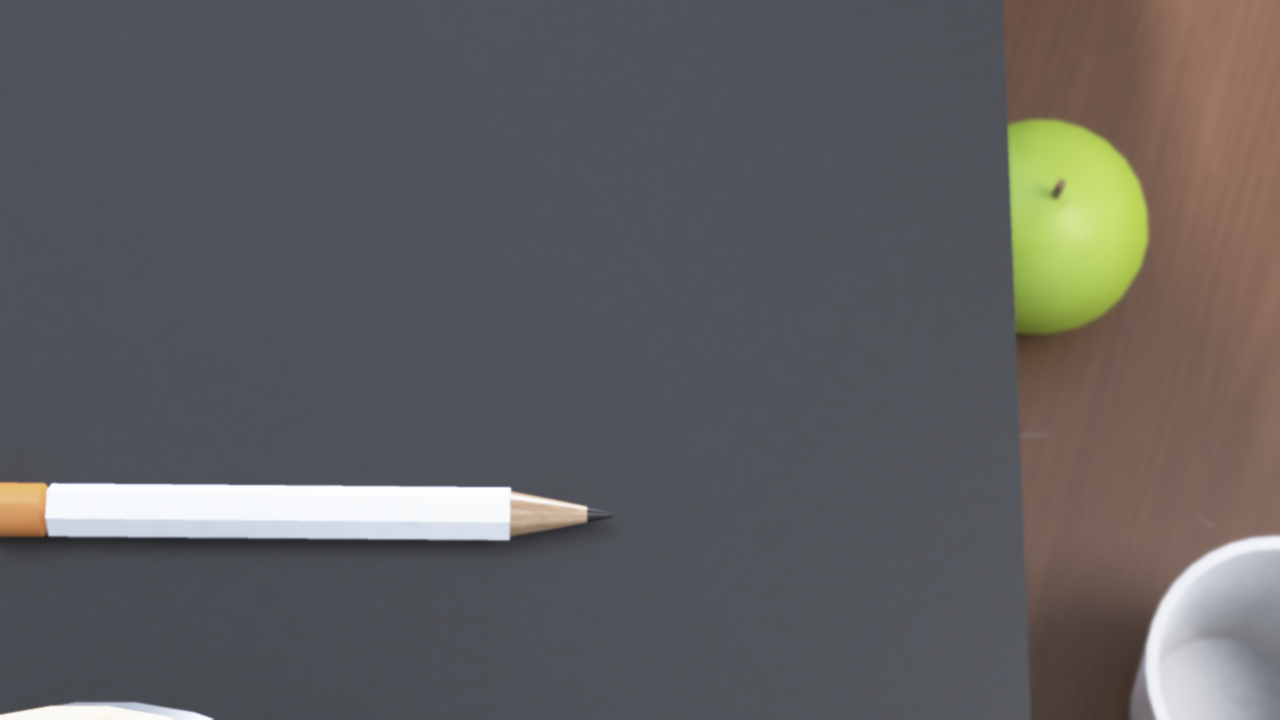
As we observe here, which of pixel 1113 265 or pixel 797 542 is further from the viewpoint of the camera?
pixel 1113 265

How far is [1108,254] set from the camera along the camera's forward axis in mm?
796

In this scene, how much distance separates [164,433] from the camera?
423 mm

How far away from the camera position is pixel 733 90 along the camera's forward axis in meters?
0.44

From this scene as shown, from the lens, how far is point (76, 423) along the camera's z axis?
0.42m

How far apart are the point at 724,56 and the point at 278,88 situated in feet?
0.23

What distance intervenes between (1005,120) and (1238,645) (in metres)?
0.41

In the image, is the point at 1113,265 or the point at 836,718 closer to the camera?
the point at 836,718

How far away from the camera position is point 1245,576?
76.5 cm

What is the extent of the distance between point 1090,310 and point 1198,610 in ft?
0.29

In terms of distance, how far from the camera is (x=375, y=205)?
43.3cm

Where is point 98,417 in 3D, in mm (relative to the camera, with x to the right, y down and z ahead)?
(-80, 8, 423)

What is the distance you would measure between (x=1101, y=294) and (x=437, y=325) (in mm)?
407

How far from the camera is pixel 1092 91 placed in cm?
86.2

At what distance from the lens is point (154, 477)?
0.42 metres

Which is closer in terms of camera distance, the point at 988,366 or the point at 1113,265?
the point at 988,366

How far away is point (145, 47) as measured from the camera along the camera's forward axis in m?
0.44

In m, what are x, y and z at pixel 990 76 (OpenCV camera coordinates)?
(0.054, -0.044, 0.441)

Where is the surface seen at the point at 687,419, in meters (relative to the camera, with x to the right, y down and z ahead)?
(0.007, 0.009, 0.425)

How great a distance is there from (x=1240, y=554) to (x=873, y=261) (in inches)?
13.48

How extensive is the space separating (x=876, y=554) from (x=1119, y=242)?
394 millimetres
